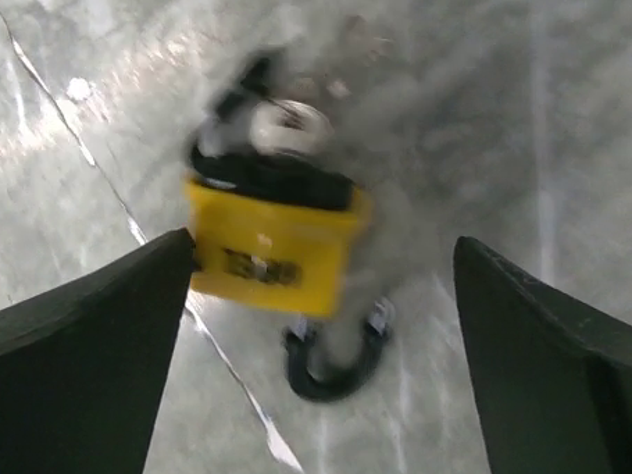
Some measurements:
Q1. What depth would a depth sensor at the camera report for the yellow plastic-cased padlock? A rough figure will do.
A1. Approximately 15 cm

